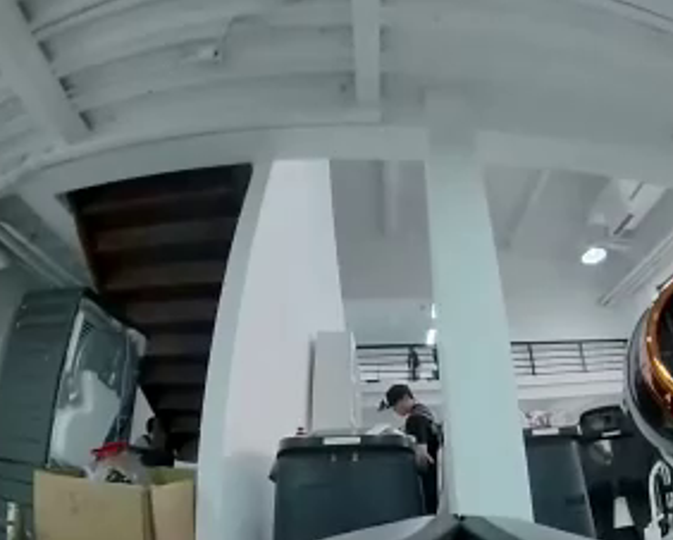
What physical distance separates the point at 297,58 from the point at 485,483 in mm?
1926

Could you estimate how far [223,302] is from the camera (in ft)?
4.962

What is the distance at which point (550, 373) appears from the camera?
580.4cm

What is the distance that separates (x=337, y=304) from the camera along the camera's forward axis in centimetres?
405.5

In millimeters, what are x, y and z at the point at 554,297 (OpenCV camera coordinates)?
(4276, 432, 6242)

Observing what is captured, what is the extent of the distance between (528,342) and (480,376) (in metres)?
6.057

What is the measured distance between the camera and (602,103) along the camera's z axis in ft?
5.150

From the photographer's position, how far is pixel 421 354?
6.547 metres

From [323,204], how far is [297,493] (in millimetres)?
2557

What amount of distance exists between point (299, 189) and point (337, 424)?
1.555 metres

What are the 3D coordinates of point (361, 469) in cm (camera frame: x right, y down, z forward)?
(5.6, 69.6, 115.8)

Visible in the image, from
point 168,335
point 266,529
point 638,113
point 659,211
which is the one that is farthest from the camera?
point 659,211

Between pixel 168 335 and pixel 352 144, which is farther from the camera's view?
pixel 168 335

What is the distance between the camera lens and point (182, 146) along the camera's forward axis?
74.28 inches

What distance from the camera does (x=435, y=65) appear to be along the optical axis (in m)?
1.652

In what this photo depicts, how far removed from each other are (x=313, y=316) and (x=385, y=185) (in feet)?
9.665

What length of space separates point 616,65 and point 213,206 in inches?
92.54

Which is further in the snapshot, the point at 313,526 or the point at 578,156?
the point at 578,156

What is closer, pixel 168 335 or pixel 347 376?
pixel 347 376

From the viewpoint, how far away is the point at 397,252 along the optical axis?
6.364 m

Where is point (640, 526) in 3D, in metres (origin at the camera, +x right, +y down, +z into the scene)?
(1.454, 1.281, 1.062)

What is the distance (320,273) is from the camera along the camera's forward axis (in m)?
3.174

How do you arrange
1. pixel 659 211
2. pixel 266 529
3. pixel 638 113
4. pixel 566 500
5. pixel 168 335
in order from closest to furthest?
1. pixel 566 500
2. pixel 266 529
3. pixel 638 113
4. pixel 168 335
5. pixel 659 211
